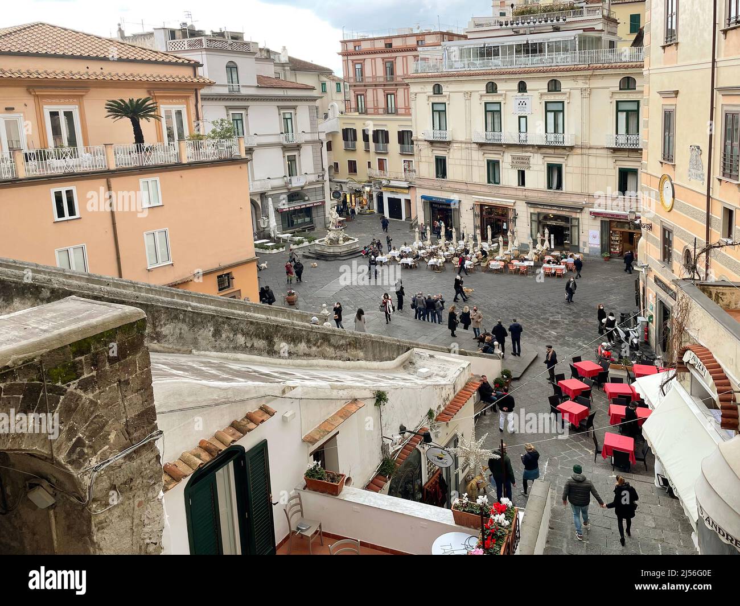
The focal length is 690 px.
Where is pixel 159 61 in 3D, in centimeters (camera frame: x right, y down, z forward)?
(-723, -829, 2369)

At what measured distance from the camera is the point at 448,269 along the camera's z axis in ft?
116

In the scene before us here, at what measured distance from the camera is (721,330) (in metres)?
10.3

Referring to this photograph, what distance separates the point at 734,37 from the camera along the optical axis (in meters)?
14.9

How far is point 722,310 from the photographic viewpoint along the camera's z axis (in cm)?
1070

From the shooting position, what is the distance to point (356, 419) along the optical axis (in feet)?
34.3

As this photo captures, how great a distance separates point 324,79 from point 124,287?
5230 cm

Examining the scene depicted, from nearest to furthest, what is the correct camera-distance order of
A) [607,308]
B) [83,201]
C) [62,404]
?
[62,404]
[83,201]
[607,308]

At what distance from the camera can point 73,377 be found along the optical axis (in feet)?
16.9

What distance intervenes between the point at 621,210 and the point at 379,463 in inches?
1097

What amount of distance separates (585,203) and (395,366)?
1013 inches

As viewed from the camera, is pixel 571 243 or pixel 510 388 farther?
pixel 571 243

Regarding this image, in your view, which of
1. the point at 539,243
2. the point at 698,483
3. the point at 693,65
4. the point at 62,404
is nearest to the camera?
the point at 62,404

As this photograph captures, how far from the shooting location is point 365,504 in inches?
353

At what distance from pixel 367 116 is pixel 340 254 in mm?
19420

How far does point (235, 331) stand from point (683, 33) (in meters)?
14.6

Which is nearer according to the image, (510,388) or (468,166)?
(510,388)

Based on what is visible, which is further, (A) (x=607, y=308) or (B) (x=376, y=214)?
(B) (x=376, y=214)

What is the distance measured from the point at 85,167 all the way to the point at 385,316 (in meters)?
12.0

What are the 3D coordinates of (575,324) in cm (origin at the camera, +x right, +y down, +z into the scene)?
(757, 78, 2552)

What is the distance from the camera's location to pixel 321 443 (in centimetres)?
962

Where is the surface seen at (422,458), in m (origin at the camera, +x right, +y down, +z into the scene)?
(0.92, 2.73, 12.09)

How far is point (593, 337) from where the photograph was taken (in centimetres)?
2395
